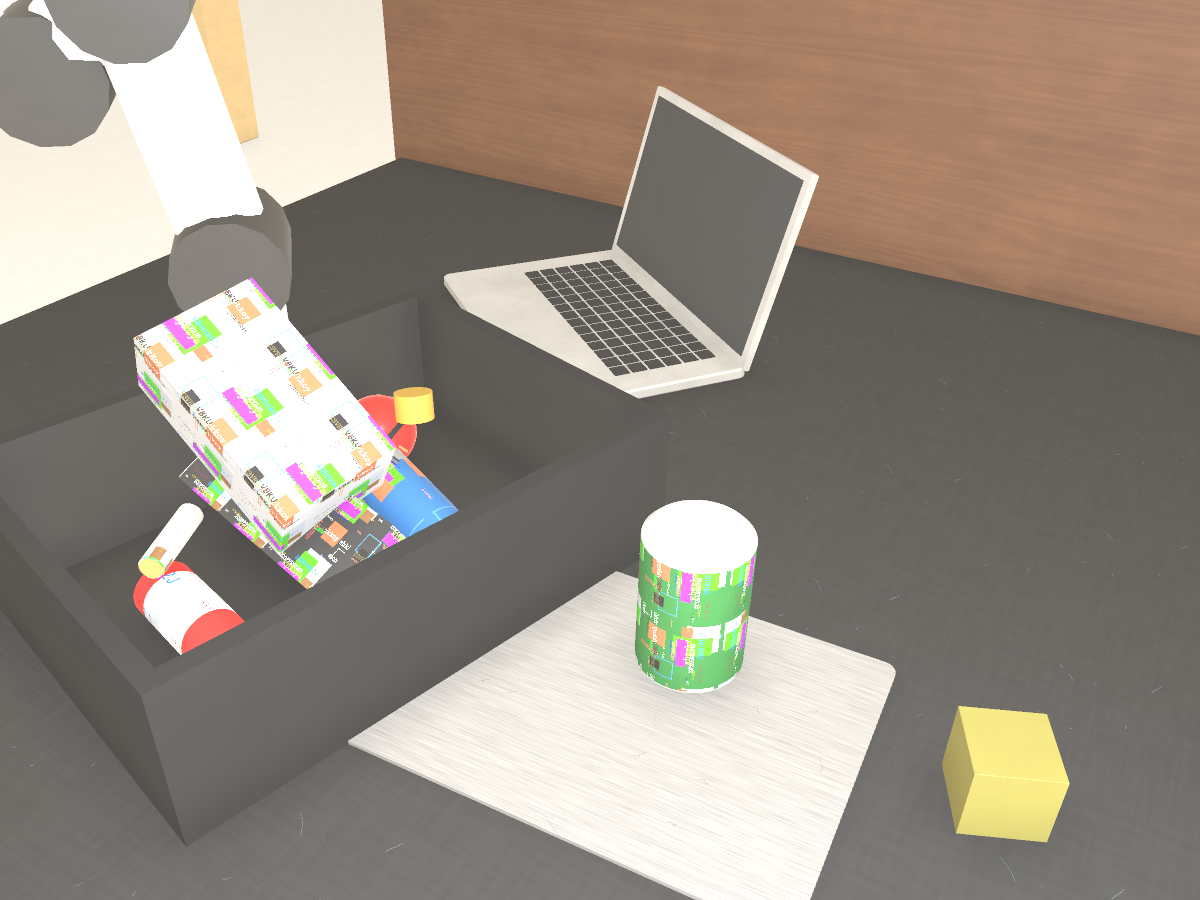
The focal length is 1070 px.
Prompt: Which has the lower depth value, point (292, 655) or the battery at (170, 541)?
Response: Point (292, 655).

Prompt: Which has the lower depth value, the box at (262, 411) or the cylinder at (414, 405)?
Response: The box.

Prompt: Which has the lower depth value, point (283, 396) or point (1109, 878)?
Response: Point (1109, 878).

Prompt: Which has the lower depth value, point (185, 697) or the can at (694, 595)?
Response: Point (185, 697).

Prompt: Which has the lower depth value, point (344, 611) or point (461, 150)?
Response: Point (344, 611).

